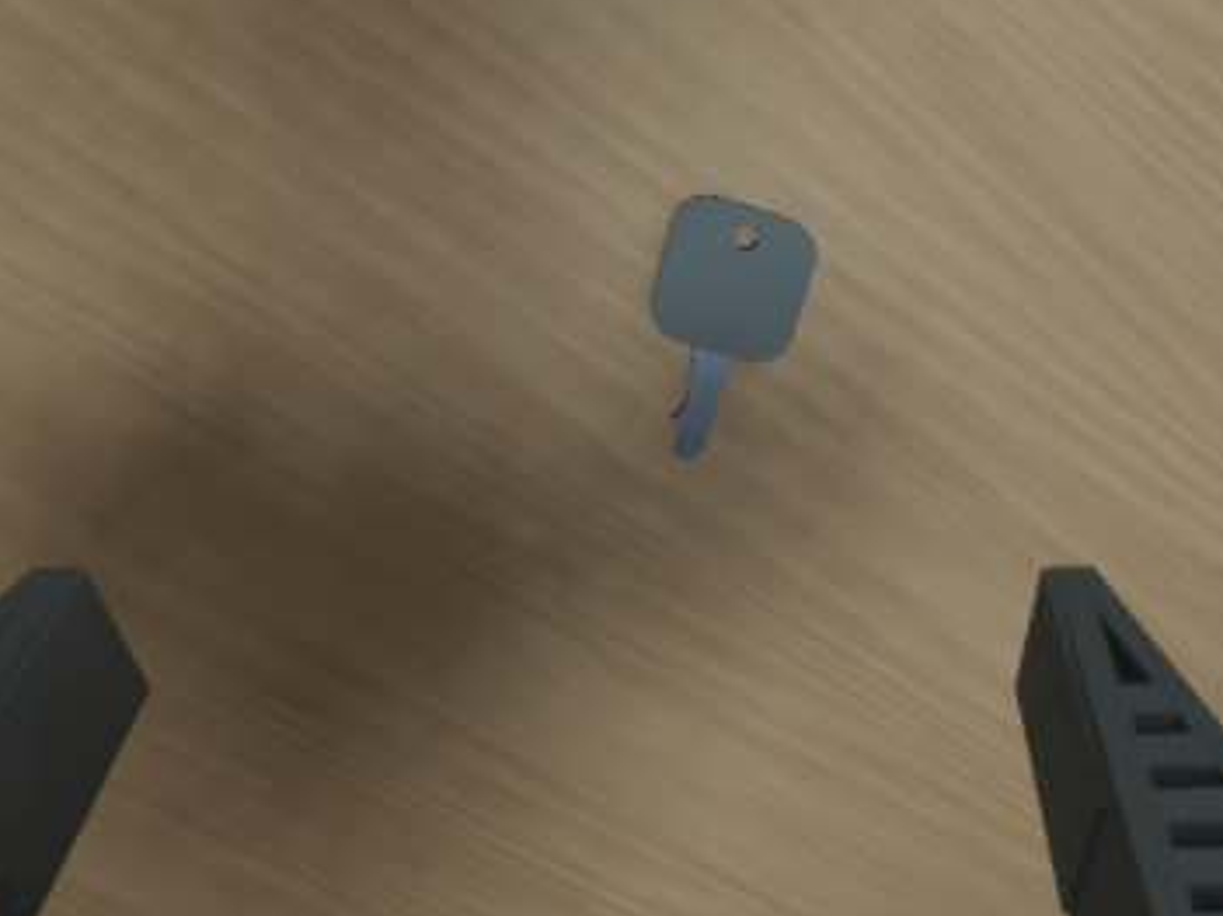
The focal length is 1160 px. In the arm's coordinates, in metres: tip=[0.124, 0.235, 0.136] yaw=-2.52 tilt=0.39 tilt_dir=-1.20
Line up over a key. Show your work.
Key: pixel (726, 297)
Going straight down, the gripper lands at: (600, 375)
Gap right in the image ≈ 0.022 m
Gap up in the image ≈ 0.014 m
Image right, in the arm's axes = (cos(yaw), sin(yaw)) = (cos(-2.52), sin(-2.52)) = (-0.813, -0.582)
Image up, in the arm's axes = (-sin(yaw), cos(yaw)) = (0.582, -0.813)
Move = gap right × image right + gap up × image up = 0.022 × (-0.813, -0.582) + 0.014 × (0.582, -0.813) = (-0.010, -0.024) m
Goal = tip + move = (0.124, 0.235) + (-0.010, -0.024) = (0.114, 0.211) m
Distance to move = √((-0.010)² + (-0.024)²) = 0.026 m
Lined up before moving (within 0.02 m)? 0.026 ≥ 0.02, so no
